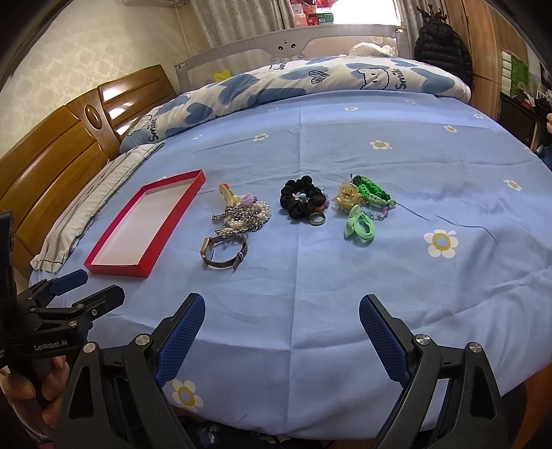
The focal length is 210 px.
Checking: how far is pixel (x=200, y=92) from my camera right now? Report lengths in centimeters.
86.4 centimeters from the camera.
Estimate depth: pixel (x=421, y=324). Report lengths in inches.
Pixel (x=421, y=324) sits about 6.0 inches away.
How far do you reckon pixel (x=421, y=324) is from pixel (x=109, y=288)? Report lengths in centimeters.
27.6 centimeters or so.
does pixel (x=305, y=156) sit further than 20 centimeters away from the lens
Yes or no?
yes
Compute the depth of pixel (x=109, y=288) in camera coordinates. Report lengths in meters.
0.132 meters or so.
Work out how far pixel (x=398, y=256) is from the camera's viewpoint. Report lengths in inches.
I'd say 8.3 inches.
